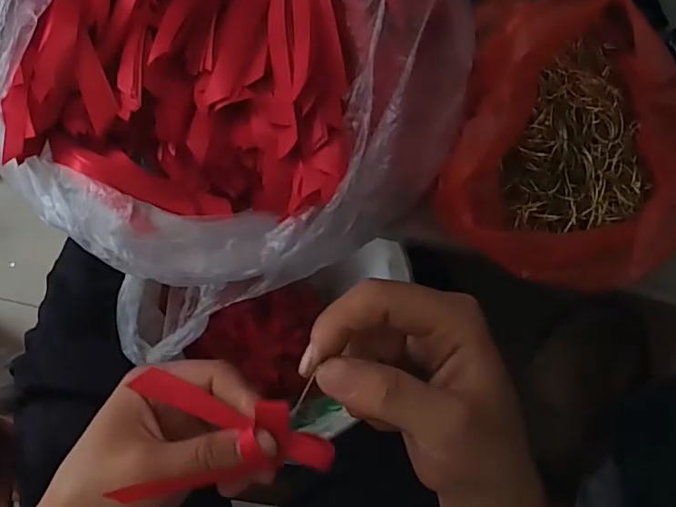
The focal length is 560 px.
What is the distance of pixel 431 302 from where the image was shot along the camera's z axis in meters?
0.212

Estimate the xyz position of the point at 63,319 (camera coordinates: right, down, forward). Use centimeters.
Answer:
(-26.6, 6.3, 49.4)

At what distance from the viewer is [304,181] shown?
0.307 metres

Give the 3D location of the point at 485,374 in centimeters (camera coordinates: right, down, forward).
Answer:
(5.9, 4.4, 20.9)

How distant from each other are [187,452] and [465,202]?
21.7 cm

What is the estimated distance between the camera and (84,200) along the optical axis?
305 mm

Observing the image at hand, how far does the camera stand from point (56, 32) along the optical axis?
0.294m

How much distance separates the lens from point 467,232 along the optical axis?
0.337 m

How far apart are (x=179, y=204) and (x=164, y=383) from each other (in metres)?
0.139

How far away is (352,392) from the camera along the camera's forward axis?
0.659 ft

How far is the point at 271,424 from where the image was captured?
0.209m

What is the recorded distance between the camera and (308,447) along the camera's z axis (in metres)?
0.209

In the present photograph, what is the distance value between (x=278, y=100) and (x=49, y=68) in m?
0.137

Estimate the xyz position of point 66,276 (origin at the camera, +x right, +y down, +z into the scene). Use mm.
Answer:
(-288, 22, 545)

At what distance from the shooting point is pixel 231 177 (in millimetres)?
331
